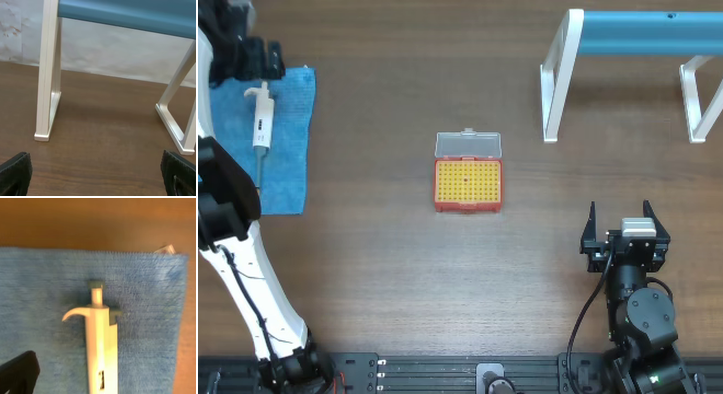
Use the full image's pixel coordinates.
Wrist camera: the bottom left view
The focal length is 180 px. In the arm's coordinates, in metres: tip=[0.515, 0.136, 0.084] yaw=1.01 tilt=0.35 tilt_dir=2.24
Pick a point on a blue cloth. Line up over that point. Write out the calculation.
Blue cloth: at (13, 296)
Spot straight below the gripper: (114, 323)
Gap right in the picture ≈ -0.099 m
Gap up in the picture ≈ 0.025 m
Picture right, in the arm's axes = (cos(yaw), sin(yaw)) = (cos(1.01), sin(1.01)) = (0.532, 0.847)
Picture up, in the arm's axes = (-sin(yaw), cos(yaw)) = (-0.847, 0.532)
Move = gap right * picture right + gap up * picture up = -0.099 * (0.532, 0.847) + 0.025 * (-0.847, 0.532) = (-0.074, -0.071) m
New position = tip + move = (0.515, 0.136) + (-0.074, -0.071) = (0.441, 0.065) m
Distance to move = sqrt((-0.074)^2 + (-0.071)^2) = 0.103 m
Lined up before moving (within 0.02 m)? 0.103 >= 0.02, so no
